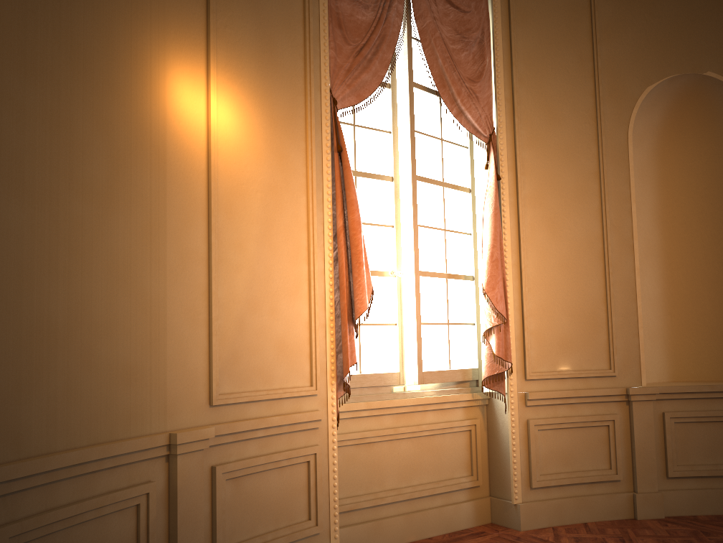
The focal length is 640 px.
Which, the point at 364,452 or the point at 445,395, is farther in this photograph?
the point at 445,395

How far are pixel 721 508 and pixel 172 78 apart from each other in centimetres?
432

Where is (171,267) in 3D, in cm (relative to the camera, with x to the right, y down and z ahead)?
(-80, -1, 272)

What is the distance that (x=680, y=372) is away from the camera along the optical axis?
15.7 ft

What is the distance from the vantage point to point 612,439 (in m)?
4.25

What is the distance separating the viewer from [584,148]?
4510 mm

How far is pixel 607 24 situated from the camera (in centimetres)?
465

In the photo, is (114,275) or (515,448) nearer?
(114,275)

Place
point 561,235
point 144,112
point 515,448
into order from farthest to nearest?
1. point 561,235
2. point 515,448
3. point 144,112

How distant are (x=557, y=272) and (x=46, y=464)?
3355 millimetres

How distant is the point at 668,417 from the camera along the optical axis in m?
4.29

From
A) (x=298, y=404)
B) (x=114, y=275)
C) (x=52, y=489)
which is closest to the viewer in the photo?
(x=52, y=489)

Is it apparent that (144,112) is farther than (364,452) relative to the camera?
No

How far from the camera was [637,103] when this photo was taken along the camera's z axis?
4589 millimetres

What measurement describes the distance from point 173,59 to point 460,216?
2.22 metres

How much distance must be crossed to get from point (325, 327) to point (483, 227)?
140 centimetres

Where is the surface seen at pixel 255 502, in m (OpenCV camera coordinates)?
(-0.50, 1.09, 3.00)

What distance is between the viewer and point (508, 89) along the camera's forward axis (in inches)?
174

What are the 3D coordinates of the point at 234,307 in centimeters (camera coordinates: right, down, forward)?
(-59, 17, 302)

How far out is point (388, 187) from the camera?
4141 millimetres

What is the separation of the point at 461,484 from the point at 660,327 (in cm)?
203

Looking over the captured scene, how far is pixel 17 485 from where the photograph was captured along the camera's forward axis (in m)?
1.96

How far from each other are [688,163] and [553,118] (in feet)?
4.35
